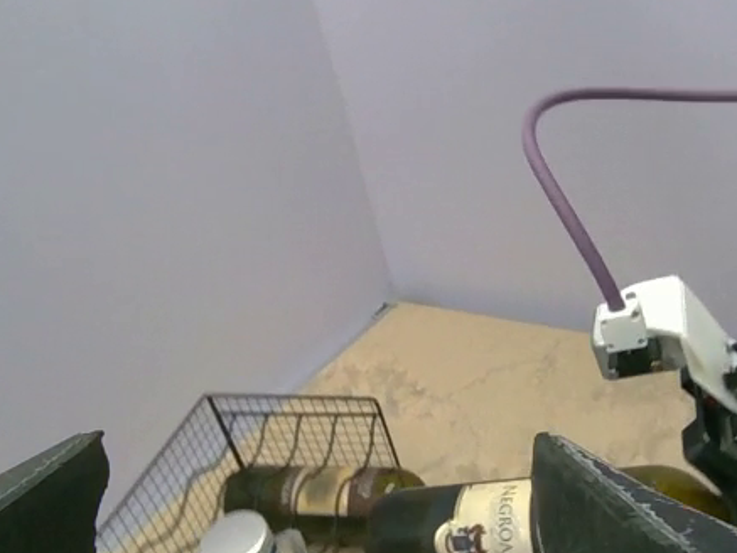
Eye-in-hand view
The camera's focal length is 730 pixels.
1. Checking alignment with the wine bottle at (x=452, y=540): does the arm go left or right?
Right.
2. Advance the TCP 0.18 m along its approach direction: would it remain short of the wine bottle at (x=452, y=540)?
No.
